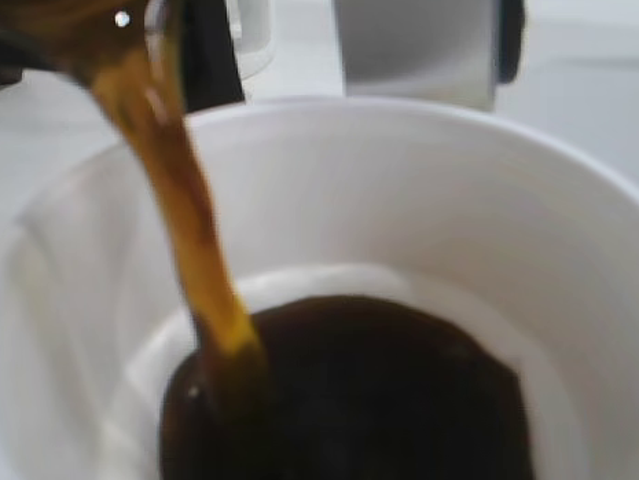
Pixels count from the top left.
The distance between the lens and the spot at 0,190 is 271 mm.
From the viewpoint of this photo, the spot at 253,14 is 303 mm away.
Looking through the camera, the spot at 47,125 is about 312 mm away.
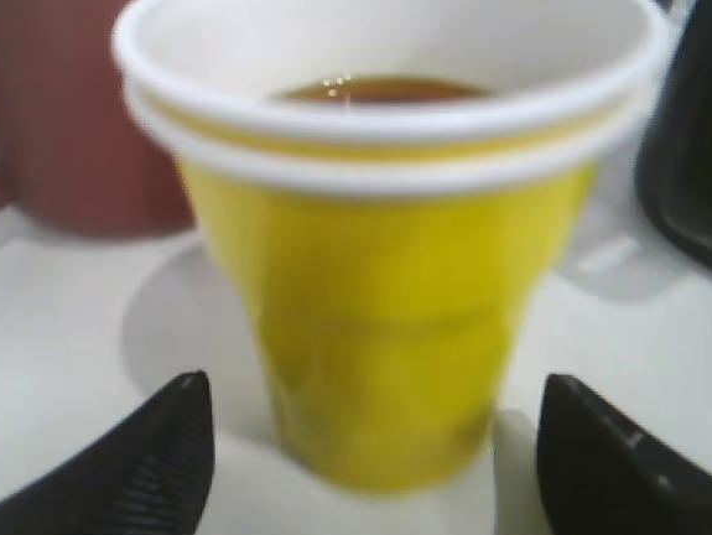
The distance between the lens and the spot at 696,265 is 175 mm.
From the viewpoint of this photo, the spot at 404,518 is 120 mm away.
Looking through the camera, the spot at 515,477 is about 126 mm away.
